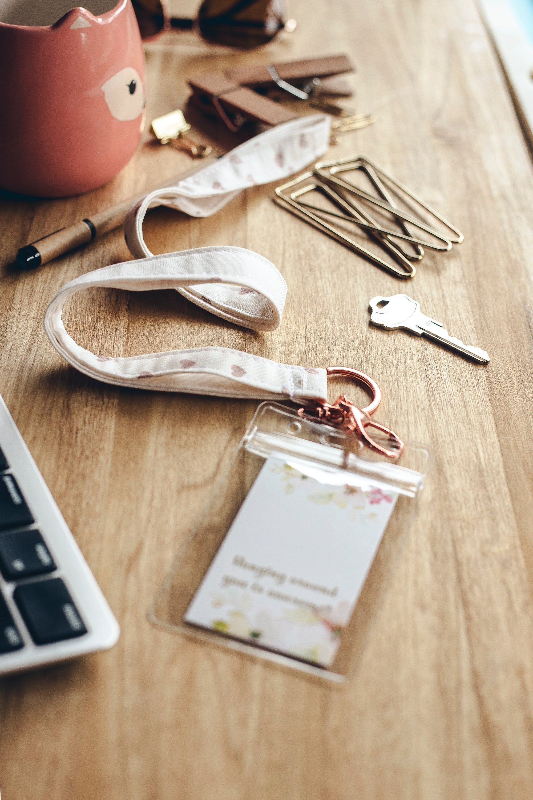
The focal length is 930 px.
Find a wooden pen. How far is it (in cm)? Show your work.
Position in the image: (84, 229)
Edges: (18, 266), (210, 160)
Apparent size = sqrt((210 - 18)^2 + (266 - 160)^2) = 219 px
Real size ≈ 10.2 cm
Distance = focal length * real size / apparent size = 930 * 10.2 / 219 = 43.3 cm
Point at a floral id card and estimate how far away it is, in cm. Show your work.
Position in the image: (294, 559)
Edges: (241, 639), (353, 474)
Apparent size = sqrt((353 - 241)^2 + (639 - 474)^2) = 199 px
Real size ≈ 7.2 cm
Distance = focal length * real size / apparent size = 930 * 7.2 / 199 = 33.6 cm
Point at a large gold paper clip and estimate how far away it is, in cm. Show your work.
Position in the image: (359, 215)
Edges: (292, 180), (449, 249)
Apparent size = sqrt((449 - 292)^2 + (249 - 180)^2) = 171 px
Real size ≈ 8.8 cm
Distance = focal length * real size / apparent size = 930 * 8.8 / 171 = 47.9 cm
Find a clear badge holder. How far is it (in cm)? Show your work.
Position in the image: (295, 546)
Edges: (224, 645), (384, 436)
Apparent size = sqrt((384 - 224)^2 + (645 - 436)^2) = 263 px
Real size ≈ 9.6 cm
Distance = focal length * real size / apparent size = 930 * 9.6 / 263 = 33.9 cm
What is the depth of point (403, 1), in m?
0.671
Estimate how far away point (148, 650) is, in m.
0.318
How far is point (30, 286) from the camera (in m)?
0.423
